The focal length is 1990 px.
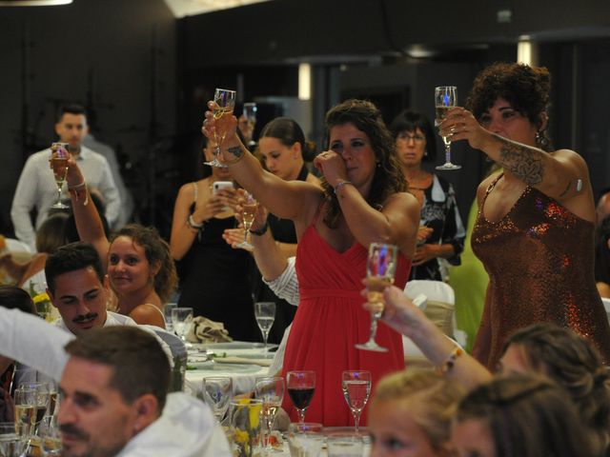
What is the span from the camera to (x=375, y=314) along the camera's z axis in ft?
13.6

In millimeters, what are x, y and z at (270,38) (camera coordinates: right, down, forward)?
(-324, -1770, 18521)

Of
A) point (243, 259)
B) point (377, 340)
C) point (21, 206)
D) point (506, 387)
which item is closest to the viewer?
point (506, 387)

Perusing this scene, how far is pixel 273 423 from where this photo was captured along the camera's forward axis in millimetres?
5096

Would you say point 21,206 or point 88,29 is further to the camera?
point 88,29

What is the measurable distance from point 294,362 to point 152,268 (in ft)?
7.56

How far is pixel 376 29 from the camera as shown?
16.6m

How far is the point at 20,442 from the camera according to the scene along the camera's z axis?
4627 mm

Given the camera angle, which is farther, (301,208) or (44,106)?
(44,106)

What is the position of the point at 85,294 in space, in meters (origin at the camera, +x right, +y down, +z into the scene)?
(-0.73, 0.22, 6.59)

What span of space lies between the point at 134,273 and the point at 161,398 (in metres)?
4.33

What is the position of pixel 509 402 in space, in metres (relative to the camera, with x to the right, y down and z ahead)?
(0.32, 0.27, 3.13)

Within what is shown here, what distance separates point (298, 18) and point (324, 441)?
13.3 metres

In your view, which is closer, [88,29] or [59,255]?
[59,255]

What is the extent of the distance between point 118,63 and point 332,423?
47.2 ft

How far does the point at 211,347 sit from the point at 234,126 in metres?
2.61

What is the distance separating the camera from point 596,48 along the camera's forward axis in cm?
1481

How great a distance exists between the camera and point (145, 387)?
3.79 m

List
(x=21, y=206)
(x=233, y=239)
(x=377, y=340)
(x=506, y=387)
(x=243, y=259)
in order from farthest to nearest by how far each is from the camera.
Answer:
1. (x=21, y=206)
2. (x=243, y=259)
3. (x=233, y=239)
4. (x=377, y=340)
5. (x=506, y=387)

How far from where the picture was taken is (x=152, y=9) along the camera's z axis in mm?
20234

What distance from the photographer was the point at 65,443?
3.68 meters

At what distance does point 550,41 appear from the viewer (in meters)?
14.9

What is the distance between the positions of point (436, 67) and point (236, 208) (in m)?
9.31
